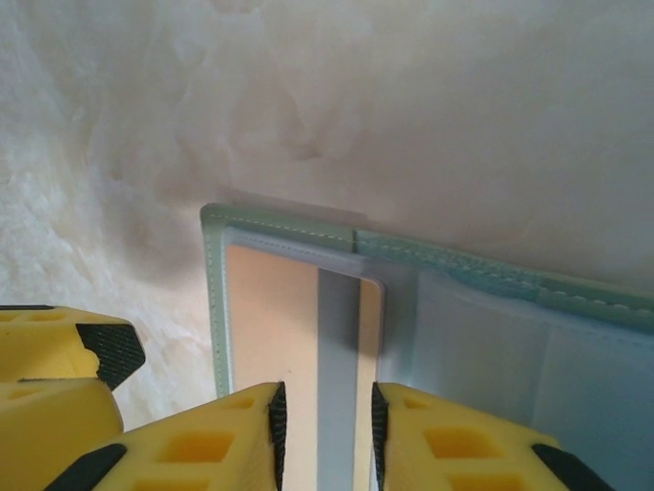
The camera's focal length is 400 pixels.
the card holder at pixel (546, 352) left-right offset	4.0 centimeters right.
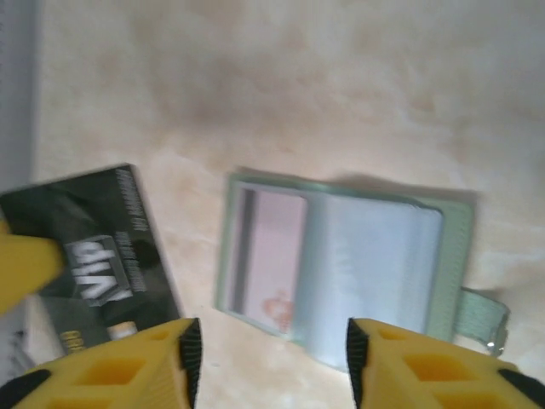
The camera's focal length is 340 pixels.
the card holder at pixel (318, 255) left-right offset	2.7 centimeters right.
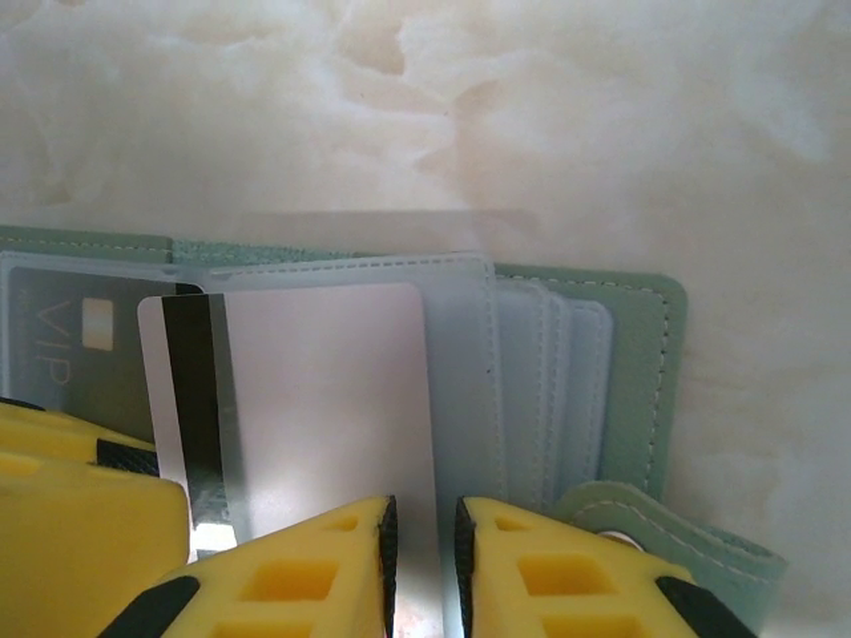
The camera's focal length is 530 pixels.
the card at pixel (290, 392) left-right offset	2.5 centimeters left.
